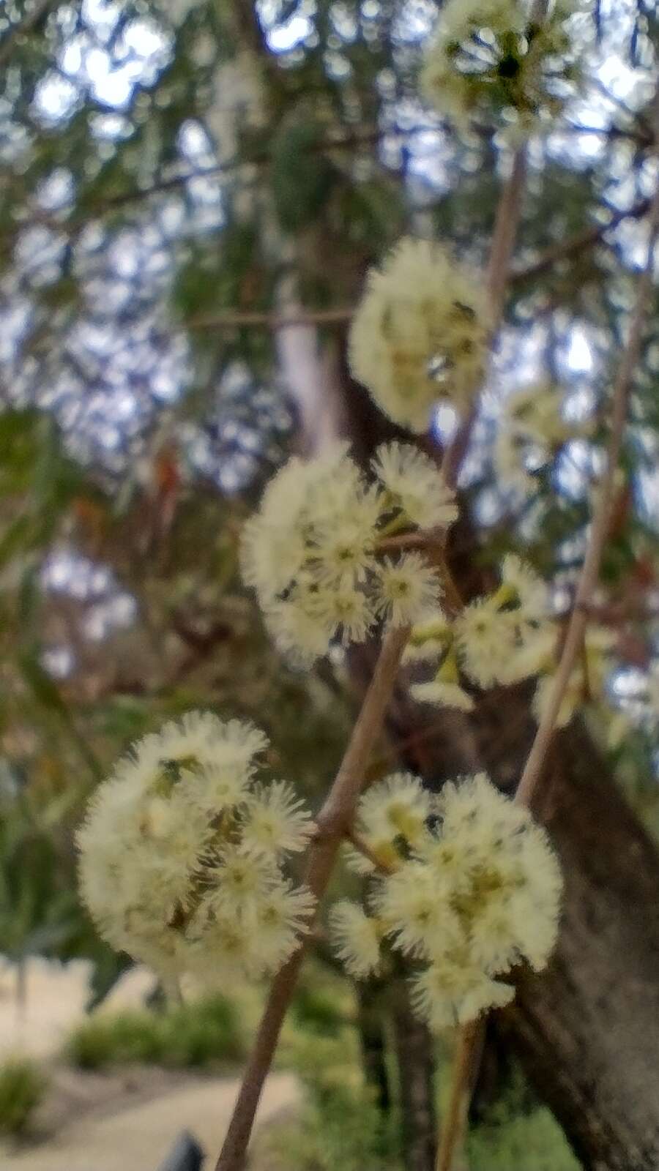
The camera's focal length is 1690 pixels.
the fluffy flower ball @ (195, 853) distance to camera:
0.274 metres
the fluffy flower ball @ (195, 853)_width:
0.038 metres
